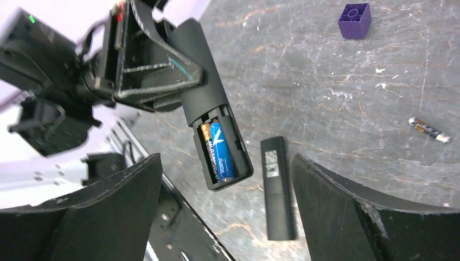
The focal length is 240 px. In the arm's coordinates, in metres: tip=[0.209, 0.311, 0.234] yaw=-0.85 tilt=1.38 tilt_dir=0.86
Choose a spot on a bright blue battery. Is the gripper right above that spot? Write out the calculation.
Bright blue battery: at (225, 174)
Where the gripper would land: (238, 163)
Error right in the image ≈ -0.009 m
Error up in the image ≈ -0.007 m
Image right, in the arm's axes = (cos(yaw), sin(yaw)) = (cos(-0.85), sin(-0.85)) = (0.660, -0.751)
Image up, in the arm's axes = (-sin(yaw), cos(yaw)) = (0.751, 0.660)
Move = error right * image right + error up * image up = -0.009 * (0.660, -0.751) + (-0.007) * (0.751, 0.660) = (-0.011, 0.002) m
New position = tip + move = (0.209, 0.311) + (-0.011, 0.002) = (0.198, 0.313) m
Length of the move = sqrt((-0.011)^2 + 0.002^2) = 0.011 m
Lined up (within 0.02 m)? 0.011 < 0.02, so yes
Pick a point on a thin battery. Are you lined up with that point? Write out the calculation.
Thin battery: at (425, 129)
Where the gripper would land: (238, 163)
Error right in the image ≈ 0.132 m
Error up in the image ≈ 0.070 m
Image right, in the arm's axes = (cos(yaw), sin(yaw)) = (cos(-0.85), sin(-0.85)) = (0.660, -0.751)
Image up, in the arm's axes = (-sin(yaw), cos(yaw)) = (0.751, 0.660)
Move = error right * image right + error up * image up = 0.132 * (0.660, -0.751) + 0.070 * (0.751, 0.660) = (0.140, -0.053) m
New position = tip + move = (0.209, 0.311) + (0.140, -0.053) = (0.349, 0.258) m
Length of the move = sqrt(0.140^2 + (-0.053)^2) = 0.150 m
Lined up (within 0.02 m)? 0.150 >= 0.02, so no
